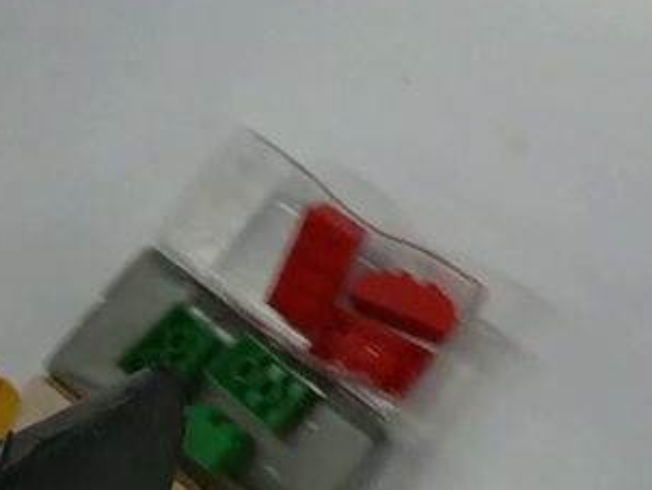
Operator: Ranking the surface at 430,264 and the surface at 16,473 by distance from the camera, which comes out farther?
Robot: The surface at 430,264.
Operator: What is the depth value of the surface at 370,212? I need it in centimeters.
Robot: Around 50.3 centimetres.
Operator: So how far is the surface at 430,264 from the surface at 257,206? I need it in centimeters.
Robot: Around 11.1 centimetres.
